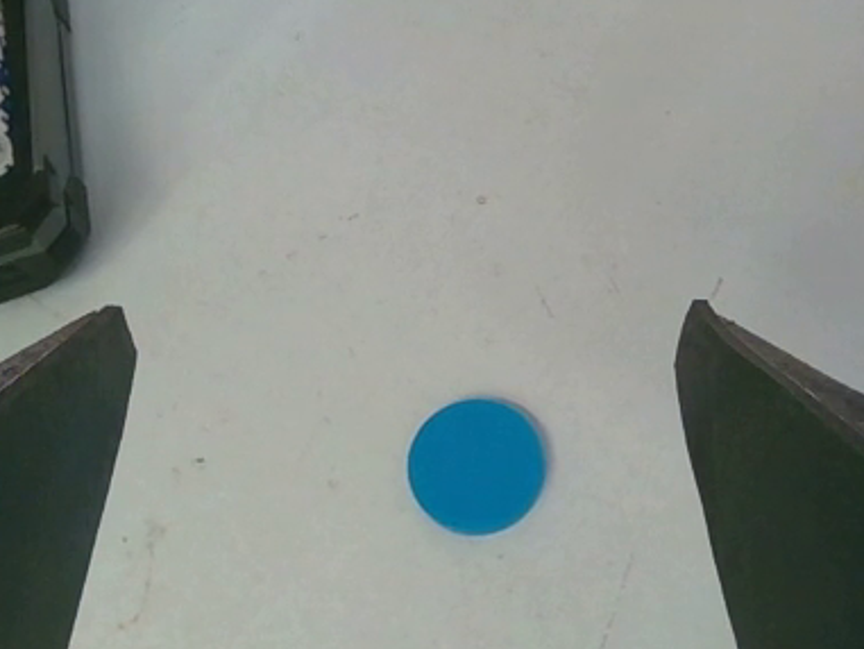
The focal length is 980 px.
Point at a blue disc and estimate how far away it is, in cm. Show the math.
Pixel: (477, 459)
Edges: (409, 467), (545, 467)
Size in the image = 545 - 409 = 136 px
Real size ~ 5.0 cm
Depth = focal length * real size / size in the image = 980 * 5.0 / 136 = 36.0 cm
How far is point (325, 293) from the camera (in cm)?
41.3
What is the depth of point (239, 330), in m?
0.411
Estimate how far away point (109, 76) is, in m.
0.509
